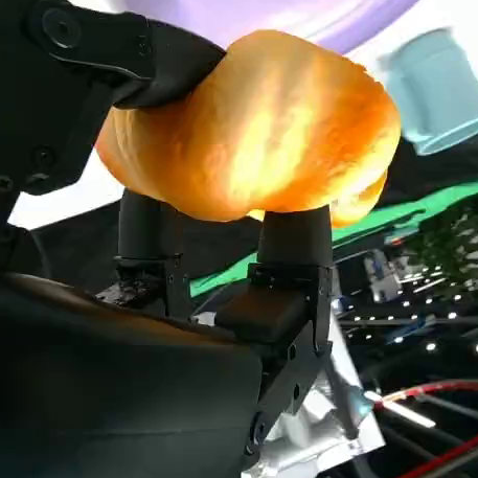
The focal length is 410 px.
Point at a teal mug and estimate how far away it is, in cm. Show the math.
Position in the image: (447, 108)
Opposite edges: (407, 43), (460, 141)
Span in pixels = √((460 − 407)² + (141 − 43)²) = 111 px
Real span ≈ 11.0 cm
Depth = focal length × real span / span in pixels = 410 × 11.0 / 111 = 40.6 cm
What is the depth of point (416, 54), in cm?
37.9
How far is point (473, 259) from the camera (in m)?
4.259
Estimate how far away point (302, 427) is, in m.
1.621
